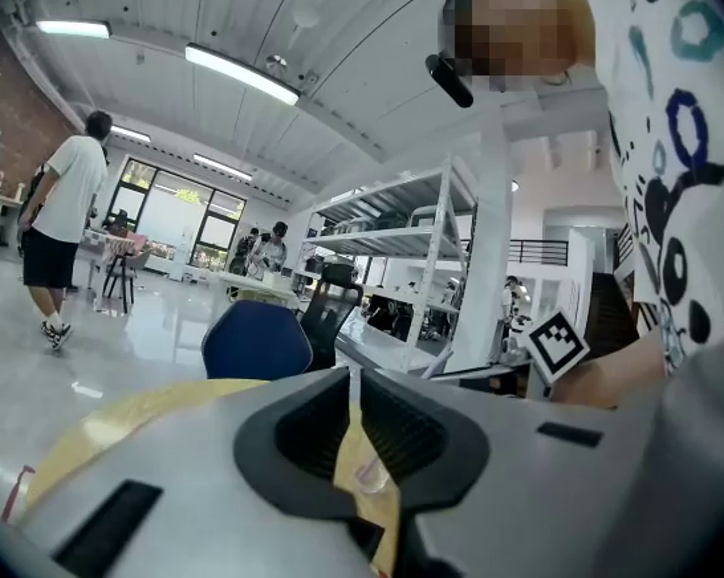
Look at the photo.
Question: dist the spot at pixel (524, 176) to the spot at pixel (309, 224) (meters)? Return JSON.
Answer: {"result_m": 6.98}

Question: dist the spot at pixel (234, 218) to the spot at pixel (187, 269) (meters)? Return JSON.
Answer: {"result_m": 1.76}

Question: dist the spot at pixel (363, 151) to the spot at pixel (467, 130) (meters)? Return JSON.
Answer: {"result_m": 1.31}

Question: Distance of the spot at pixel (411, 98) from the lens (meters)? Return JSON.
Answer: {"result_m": 1.49}

